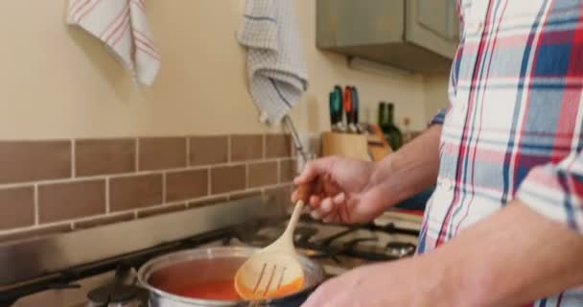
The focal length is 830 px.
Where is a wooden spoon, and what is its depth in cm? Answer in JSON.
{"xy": [273, 267], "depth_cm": 126.1}
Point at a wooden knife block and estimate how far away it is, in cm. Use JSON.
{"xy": [345, 145], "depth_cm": 204.6}
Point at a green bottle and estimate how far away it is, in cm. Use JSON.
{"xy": [389, 126], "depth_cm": 251.1}
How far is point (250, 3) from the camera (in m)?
1.692
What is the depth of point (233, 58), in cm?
169.3
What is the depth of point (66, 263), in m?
1.340
